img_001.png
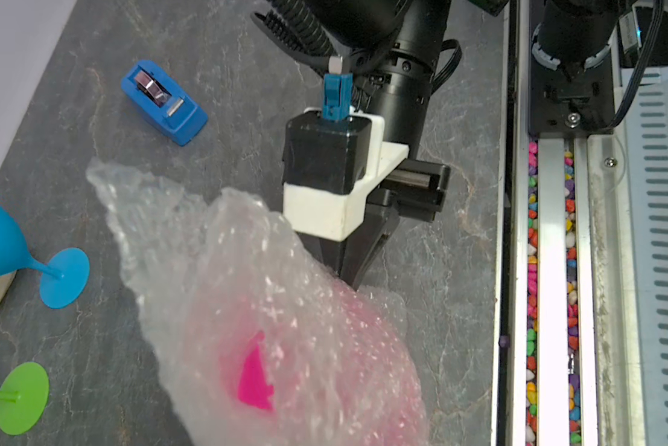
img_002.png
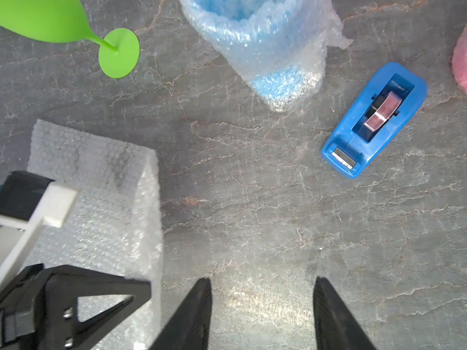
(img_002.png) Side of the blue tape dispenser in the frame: right.
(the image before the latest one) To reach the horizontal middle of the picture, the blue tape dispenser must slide right.
